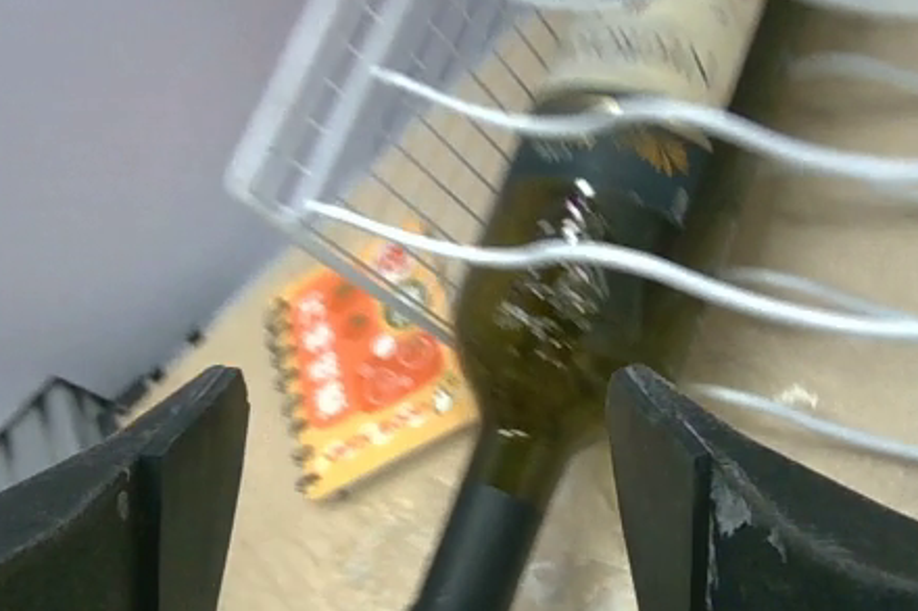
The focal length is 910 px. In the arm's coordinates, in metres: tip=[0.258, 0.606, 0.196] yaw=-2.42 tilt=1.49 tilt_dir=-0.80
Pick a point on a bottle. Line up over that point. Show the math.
Bottle: at (631, 188)
Spot straight below the gripper: (721, 608)
Gap right in the picture ≈ 0.014 m, ignoring height (the point only appears left of the landing spot because of the viewpoint)
Gap up in the picture ≈ 0.097 m
Picture right, in the arm's axes = (cos(yaw), sin(yaw)) = (cos(-2.42), sin(-2.42)) = (-0.751, -0.661)
Picture up, in the arm's axes = (-sin(yaw), cos(yaw)) = (0.661, -0.751)
Move = gap right × picture right + gap up × picture up = 0.014 × (-0.751, -0.661) + 0.097 × (0.661, -0.751) = (0.054, -0.082) m
Target = tip + move = (0.258, 0.606) + (0.054, -0.082) = (0.312, 0.524) m
Distance to move = √(0.054² + (-0.082)²) = 0.098 m
Lined up to begin with (within 0.02 m)? 0.098 ≥ 0.02, so no
